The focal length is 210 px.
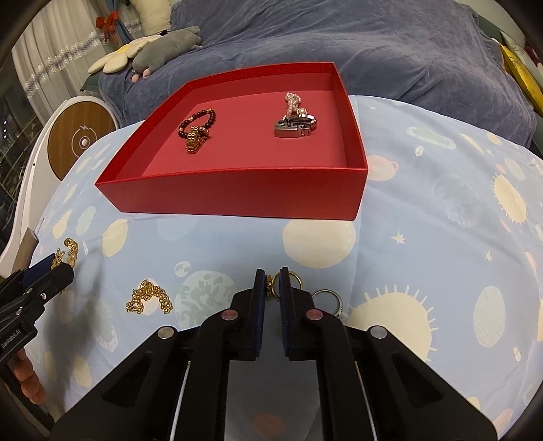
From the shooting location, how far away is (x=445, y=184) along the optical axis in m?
0.138

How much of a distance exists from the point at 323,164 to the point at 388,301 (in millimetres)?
125

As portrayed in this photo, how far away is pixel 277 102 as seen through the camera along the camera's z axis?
0.850 feet

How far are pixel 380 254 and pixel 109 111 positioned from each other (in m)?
1.298

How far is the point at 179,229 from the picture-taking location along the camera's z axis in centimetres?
16.3

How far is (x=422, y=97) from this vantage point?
0.477 metres

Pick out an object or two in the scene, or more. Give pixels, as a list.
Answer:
- curtain (44, 57)

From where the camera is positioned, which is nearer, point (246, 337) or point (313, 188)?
point (246, 337)

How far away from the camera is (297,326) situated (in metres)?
0.075

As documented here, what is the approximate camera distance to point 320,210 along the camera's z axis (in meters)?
0.137

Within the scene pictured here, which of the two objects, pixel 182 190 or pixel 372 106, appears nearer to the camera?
pixel 182 190

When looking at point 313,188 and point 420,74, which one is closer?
point 313,188

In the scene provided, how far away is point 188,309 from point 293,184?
0.107 metres

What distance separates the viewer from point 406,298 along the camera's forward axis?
105mm

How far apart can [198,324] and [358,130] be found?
166mm

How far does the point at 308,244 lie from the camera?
138 mm

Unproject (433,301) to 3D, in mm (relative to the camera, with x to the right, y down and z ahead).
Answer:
(105, 52, 98)

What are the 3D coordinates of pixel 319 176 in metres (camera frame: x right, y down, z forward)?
(0.026, -0.024, 0.111)
